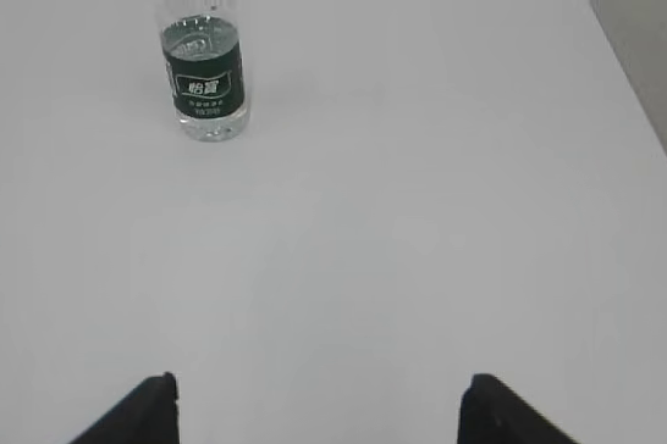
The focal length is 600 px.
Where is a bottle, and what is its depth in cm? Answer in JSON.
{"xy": [200, 39], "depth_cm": 44.8}
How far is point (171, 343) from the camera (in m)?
0.392
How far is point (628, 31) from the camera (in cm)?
76.2
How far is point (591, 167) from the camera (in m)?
0.503
